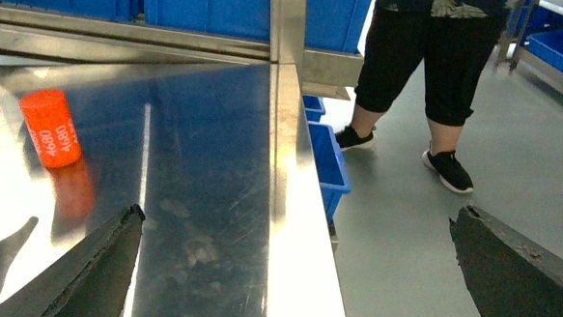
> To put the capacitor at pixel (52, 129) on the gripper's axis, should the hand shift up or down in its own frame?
down
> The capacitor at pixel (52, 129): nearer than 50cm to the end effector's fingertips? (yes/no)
yes
